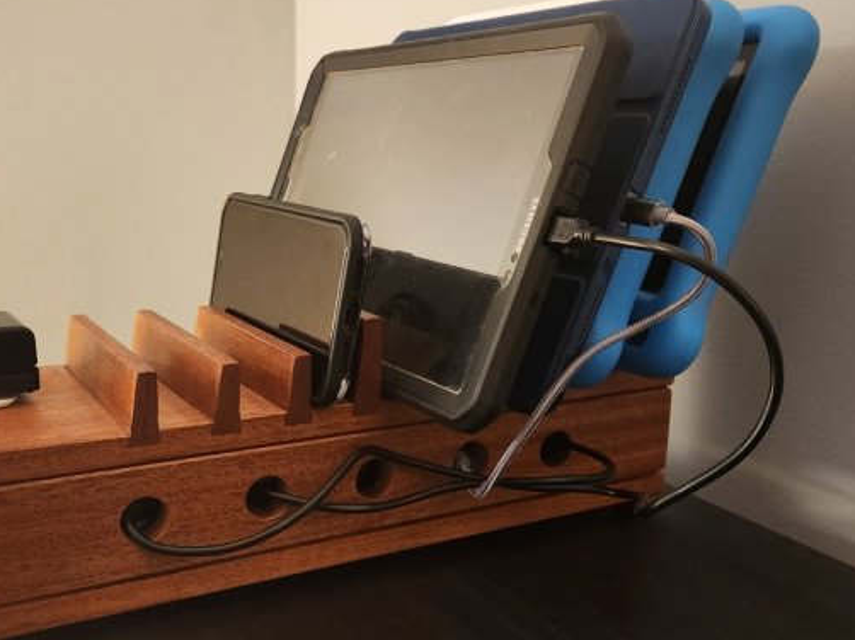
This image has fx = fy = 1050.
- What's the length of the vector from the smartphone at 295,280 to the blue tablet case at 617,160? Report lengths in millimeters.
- Approximately 151 mm.
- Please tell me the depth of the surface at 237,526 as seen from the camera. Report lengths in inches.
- Somewhere near 17.4 in.
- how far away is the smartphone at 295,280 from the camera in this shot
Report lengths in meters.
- Around 0.474 m.
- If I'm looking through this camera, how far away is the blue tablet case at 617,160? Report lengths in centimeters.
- I'd estimate 44.5 cm.
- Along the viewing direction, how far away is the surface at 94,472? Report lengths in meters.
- Around 0.412 m.
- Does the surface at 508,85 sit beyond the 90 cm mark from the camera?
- No.
